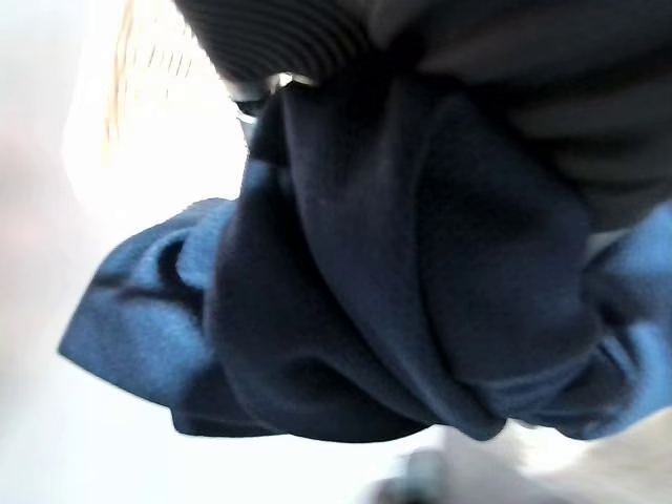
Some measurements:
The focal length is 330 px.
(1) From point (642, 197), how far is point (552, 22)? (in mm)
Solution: 39 millimetres.
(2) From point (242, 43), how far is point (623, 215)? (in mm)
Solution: 84 millimetres.
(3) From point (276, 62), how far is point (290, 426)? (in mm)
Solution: 83 millimetres.
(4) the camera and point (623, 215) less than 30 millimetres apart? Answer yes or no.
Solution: No.
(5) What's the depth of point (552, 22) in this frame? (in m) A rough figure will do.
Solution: 0.04 metres.
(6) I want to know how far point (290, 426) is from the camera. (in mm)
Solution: 80 millimetres.
